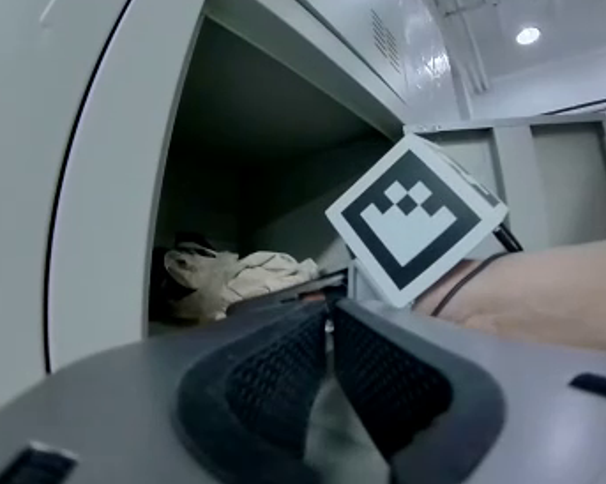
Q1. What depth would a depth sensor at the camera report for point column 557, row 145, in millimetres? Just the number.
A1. 202

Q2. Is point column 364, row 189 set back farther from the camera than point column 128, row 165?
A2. yep

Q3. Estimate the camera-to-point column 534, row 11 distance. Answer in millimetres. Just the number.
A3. 2484

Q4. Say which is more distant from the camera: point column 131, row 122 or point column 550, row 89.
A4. point column 550, row 89

